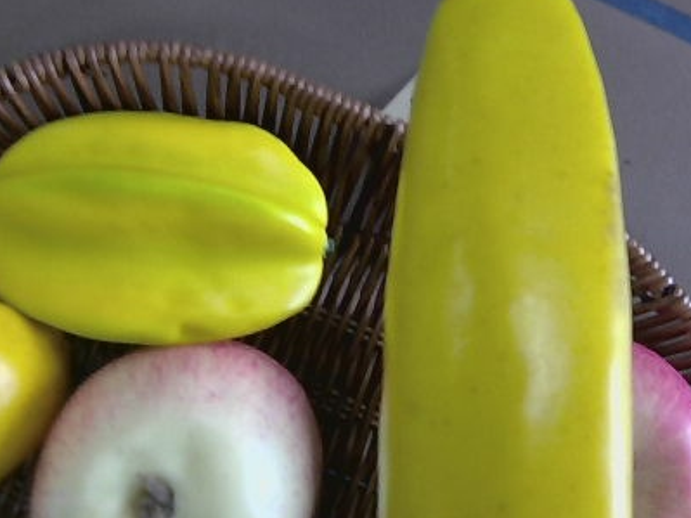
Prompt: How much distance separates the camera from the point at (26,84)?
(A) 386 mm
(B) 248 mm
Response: (B)

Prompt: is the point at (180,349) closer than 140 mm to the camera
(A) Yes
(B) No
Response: (B)

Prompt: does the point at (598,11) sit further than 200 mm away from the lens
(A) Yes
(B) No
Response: (A)

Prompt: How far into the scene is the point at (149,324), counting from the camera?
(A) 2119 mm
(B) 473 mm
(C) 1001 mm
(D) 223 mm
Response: (D)

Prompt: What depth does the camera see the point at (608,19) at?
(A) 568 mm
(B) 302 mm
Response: (B)

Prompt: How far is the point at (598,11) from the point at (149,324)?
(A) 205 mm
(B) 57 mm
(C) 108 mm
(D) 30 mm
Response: (A)

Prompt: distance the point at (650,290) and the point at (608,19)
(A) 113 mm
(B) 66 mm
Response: (A)

